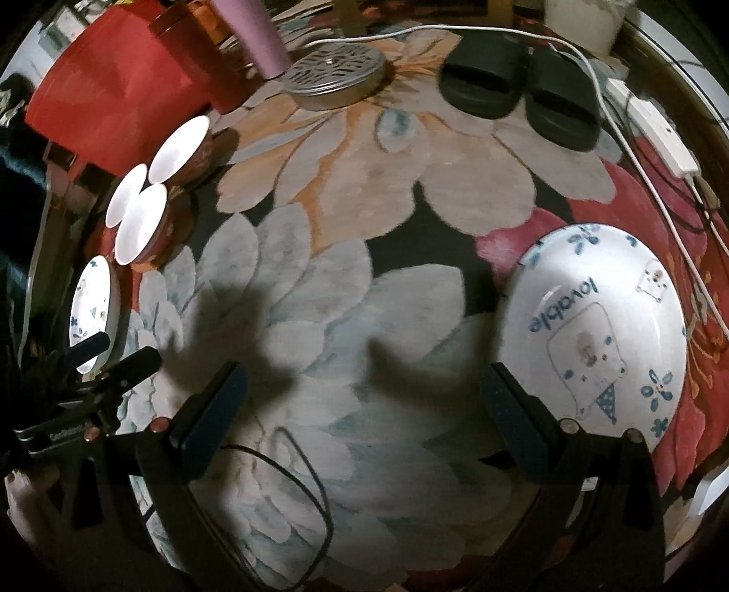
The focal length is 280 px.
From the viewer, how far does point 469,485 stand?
15.8cm

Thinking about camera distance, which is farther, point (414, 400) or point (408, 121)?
point (408, 121)

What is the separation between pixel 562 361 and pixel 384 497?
0.538 ft

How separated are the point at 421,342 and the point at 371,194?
0.136 metres

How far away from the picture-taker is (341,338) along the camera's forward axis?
213 millimetres

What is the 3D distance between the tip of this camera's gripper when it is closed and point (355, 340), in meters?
0.081

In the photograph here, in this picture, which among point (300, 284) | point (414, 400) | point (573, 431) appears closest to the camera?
point (573, 431)

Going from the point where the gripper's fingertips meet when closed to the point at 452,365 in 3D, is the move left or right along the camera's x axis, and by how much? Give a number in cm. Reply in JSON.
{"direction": "right", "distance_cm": 6.5}

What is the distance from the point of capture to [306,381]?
210 millimetres

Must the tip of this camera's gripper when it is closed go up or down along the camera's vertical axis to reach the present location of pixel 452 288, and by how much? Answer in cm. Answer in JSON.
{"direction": "up", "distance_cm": 3.8}

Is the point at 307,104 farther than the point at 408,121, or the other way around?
the point at 307,104

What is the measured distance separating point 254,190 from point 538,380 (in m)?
0.316

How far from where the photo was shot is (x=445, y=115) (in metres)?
0.249

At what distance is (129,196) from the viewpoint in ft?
1.060

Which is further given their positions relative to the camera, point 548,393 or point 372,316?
point 372,316

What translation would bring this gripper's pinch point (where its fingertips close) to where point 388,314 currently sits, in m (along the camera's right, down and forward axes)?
(0.021, -0.019, 0.080)

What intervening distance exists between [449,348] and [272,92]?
1.390 feet

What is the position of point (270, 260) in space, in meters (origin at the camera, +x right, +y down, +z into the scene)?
(-0.082, -0.028, 0.247)

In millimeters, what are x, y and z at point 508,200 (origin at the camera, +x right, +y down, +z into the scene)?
(129, -79, 210)

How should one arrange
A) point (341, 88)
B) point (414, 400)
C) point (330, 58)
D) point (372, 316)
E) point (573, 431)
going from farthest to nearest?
point (330, 58), point (341, 88), point (372, 316), point (414, 400), point (573, 431)

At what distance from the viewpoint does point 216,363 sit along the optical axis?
0.233 meters

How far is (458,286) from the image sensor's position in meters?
0.202

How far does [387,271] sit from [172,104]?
44.9 cm

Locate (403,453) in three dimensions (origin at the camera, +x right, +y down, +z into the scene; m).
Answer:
(0.032, 0.120, 0.178)

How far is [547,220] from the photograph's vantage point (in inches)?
7.75

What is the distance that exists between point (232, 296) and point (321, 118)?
0.229 metres

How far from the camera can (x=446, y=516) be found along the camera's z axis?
15.4 cm
